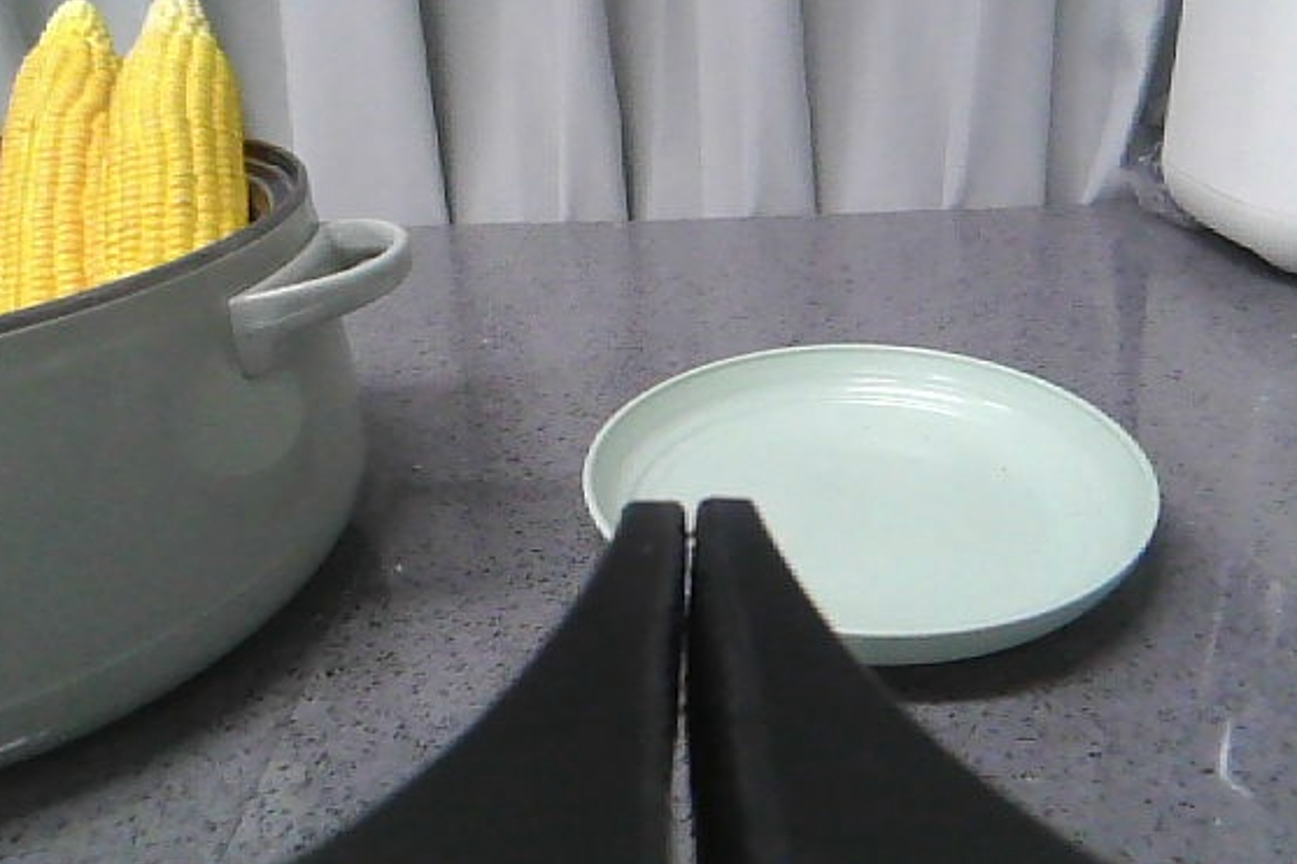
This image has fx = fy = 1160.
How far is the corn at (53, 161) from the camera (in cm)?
41.8
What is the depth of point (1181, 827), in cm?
29.6
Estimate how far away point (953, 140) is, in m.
0.777
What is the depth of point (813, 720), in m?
0.078
